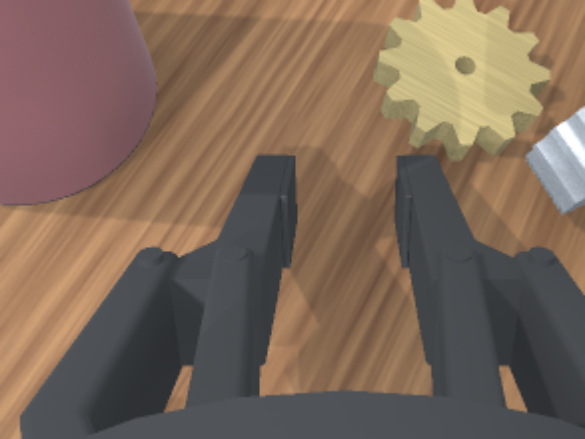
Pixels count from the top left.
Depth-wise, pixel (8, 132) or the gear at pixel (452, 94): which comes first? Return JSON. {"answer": "pixel (8, 132)"}
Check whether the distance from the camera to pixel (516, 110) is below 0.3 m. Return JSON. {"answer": true}
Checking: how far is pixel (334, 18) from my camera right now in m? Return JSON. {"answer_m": 0.187}
